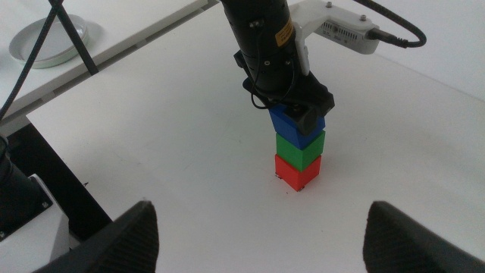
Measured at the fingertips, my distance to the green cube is 35 cm.
